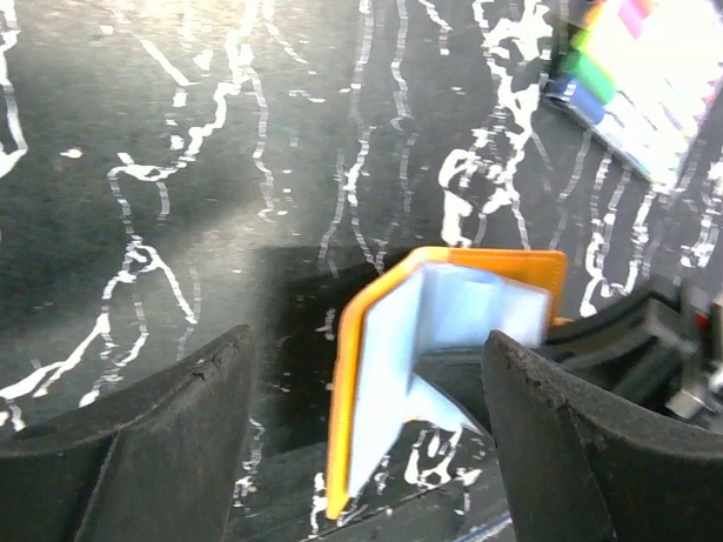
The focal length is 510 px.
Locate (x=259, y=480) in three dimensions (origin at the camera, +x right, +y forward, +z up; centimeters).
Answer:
(-5.0, 24.8, -10.2)

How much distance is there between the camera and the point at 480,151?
254mm

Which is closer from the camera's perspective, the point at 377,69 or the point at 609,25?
the point at 377,69

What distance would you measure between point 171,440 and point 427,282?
0.165m

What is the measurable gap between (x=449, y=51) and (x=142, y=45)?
0.128 meters

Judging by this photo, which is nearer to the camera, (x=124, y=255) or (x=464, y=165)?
(x=124, y=255)

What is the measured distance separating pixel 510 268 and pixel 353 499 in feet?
0.521

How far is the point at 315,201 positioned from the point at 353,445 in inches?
4.05

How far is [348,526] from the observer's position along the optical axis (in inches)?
11.68

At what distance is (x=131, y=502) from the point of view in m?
0.074

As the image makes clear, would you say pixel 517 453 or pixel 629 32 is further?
pixel 629 32

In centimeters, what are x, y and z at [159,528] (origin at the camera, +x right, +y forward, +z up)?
(-3.3, 8.3, -4.2)

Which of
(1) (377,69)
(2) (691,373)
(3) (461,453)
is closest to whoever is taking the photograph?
(2) (691,373)

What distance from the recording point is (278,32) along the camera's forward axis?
0.602 ft

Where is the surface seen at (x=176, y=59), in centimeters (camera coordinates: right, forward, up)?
(-6.1, 16.9, 7.0)

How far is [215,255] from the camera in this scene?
0.652 feet

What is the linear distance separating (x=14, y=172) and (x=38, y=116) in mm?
18

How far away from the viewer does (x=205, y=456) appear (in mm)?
104

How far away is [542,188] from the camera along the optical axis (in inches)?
11.36

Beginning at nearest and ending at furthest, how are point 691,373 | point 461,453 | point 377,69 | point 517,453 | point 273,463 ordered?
point 517,453 → point 691,373 → point 377,69 → point 273,463 → point 461,453

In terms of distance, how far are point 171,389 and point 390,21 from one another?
0.172 m

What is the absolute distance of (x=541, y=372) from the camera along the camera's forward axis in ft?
0.341

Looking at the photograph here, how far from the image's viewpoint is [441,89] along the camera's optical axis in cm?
22.9
